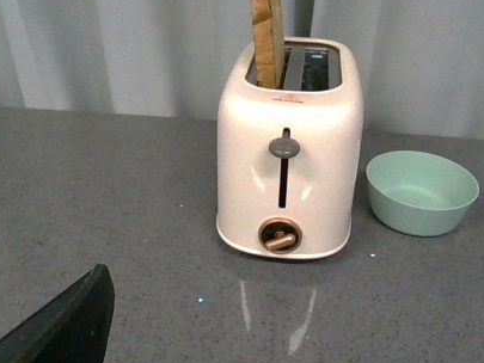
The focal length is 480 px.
Could you tell me whether the mint-green bowl located at (422, 192) would fit into a gap 6.1 in wide? True or false? -> true
Teleop here, how wide is the toaster located at (289, 139) so I can set the jaws? Tell me briefly. -> Somewhere near 4.7 in.
which is deeper the toaster located at (289, 139) or the mint-green bowl located at (422, 192)
Tell me briefly. -> The mint-green bowl sits farther back.
